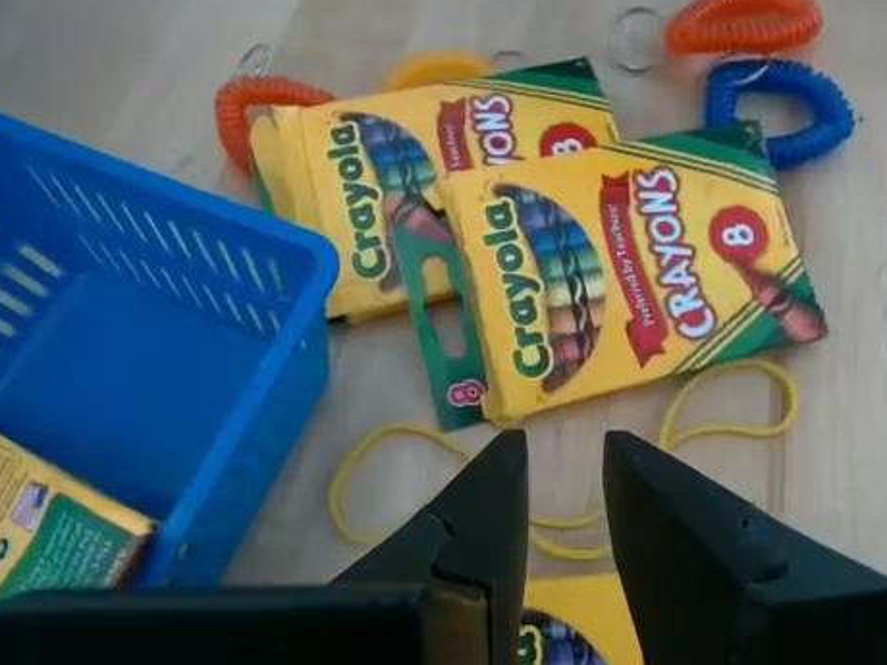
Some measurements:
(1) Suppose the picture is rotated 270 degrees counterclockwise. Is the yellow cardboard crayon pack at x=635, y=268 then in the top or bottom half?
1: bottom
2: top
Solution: 1: bottom
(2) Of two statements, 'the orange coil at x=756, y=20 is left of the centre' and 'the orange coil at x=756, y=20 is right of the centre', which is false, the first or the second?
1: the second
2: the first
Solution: 2: the first
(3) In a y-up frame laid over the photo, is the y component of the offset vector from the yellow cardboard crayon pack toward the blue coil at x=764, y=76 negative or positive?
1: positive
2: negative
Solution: 1: positive
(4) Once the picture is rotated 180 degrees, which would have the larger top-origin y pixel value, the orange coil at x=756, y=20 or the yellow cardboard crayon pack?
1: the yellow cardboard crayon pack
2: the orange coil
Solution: 2: the orange coil
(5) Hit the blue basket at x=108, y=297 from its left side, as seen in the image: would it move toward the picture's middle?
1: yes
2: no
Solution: 1: yes
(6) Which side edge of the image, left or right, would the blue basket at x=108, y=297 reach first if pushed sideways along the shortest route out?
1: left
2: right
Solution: 1: left
